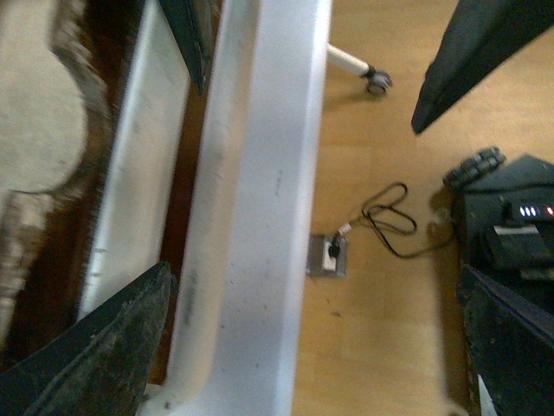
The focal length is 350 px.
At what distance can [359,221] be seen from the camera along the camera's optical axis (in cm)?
100.2

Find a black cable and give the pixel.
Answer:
(394, 217)

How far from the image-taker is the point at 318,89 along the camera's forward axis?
29.2 cm

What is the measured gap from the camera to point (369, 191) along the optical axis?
3.326 ft

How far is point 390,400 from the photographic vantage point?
2.872 ft

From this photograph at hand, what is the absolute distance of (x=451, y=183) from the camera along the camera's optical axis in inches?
35.05

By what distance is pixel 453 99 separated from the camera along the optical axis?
0.099m

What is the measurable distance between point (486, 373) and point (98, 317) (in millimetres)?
94

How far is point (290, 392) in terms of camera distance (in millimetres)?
250

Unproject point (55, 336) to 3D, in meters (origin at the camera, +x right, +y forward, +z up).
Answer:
(-0.054, 0.084, -0.030)

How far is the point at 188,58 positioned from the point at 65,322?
3.30 inches

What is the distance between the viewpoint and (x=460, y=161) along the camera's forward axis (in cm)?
94.9

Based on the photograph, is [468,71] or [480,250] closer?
[468,71]

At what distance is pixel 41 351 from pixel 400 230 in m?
0.980

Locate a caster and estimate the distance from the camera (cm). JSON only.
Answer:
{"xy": [374, 80], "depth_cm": 104.8}

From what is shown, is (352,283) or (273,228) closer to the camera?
(273,228)

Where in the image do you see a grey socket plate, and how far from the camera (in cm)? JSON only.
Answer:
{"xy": [329, 256], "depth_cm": 99.8}

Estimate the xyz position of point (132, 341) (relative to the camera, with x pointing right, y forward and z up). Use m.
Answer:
(-0.033, 0.078, -0.029)

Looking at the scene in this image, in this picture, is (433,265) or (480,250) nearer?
(480,250)

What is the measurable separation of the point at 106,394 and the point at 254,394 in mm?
210
